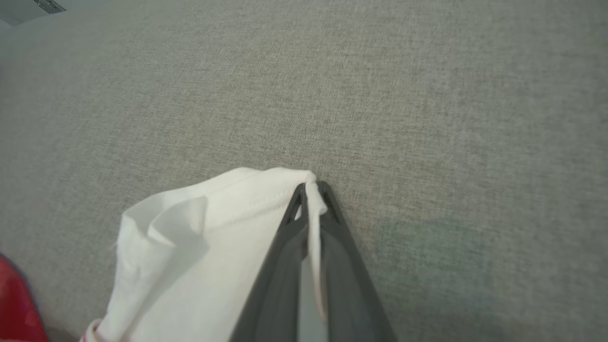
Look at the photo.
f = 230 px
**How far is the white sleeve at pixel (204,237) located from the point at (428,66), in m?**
Estimated: 0.127m.

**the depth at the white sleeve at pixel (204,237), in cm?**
10.0cm from the camera.

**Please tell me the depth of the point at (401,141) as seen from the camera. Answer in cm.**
9.9cm.

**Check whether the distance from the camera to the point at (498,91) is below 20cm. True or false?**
True.

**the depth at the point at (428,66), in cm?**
It's about 10.9cm away.

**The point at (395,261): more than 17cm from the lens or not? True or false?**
False.

